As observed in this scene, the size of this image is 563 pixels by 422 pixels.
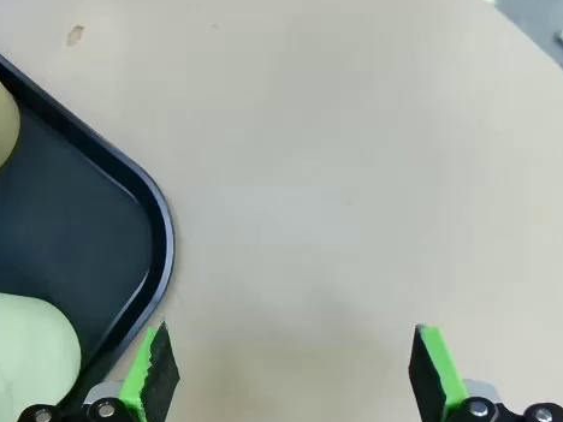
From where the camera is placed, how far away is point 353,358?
0.823ft

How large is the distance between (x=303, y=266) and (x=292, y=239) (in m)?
0.017

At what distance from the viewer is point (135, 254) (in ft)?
0.789

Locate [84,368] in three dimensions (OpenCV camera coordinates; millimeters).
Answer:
(-116, 92, 227)

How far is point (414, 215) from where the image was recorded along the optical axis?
271 mm

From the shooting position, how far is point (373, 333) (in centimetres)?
25.5

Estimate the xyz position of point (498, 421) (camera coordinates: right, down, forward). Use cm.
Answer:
(5.2, 5.0, 8.7)

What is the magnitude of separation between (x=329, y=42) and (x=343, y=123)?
61 millimetres

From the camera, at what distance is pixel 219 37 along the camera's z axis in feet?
0.903

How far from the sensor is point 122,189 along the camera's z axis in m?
0.246

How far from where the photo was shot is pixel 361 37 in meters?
0.289

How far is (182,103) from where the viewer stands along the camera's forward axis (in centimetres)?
26.4

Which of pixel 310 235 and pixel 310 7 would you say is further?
pixel 310 7

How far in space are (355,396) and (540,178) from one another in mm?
209

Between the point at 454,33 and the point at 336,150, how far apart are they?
14.5cm

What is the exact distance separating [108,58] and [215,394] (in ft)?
0.734

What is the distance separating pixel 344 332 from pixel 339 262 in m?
0.042

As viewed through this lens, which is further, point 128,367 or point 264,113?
point 264,113

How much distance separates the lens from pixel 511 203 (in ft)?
0.929

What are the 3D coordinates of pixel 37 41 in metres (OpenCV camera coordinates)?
(-0.172, -0.121, 0.259)
